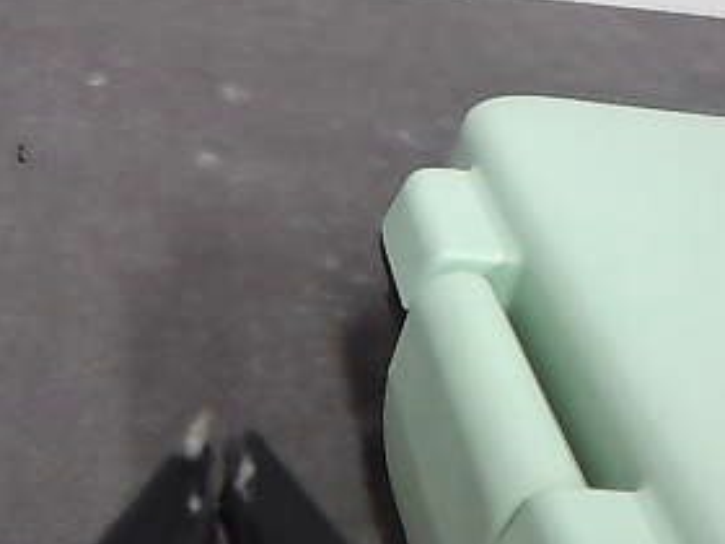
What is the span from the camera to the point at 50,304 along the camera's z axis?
1.219 ft

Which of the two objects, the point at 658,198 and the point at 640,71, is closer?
the point at 658,198

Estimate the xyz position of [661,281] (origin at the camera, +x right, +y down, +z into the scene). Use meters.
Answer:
(0.068, 0.002, 0.280)

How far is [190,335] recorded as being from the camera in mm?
373

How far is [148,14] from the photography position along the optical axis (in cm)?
60.5

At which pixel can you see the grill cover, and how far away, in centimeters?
(692,397), 24.2 centimeters

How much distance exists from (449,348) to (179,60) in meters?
0.332

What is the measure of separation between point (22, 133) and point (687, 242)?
27.6 centimetres

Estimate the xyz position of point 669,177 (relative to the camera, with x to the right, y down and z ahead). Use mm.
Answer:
(83, -26, 331)

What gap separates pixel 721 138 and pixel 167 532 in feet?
0.986

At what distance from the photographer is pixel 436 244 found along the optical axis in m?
0.295

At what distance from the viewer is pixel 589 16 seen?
740 mm

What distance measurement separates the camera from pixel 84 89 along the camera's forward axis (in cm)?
51.2

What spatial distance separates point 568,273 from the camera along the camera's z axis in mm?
281

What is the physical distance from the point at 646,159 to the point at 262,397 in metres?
0.130

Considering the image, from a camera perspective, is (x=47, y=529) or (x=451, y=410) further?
(x=47, y=529)

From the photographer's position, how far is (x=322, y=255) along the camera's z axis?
43.3 centimetres
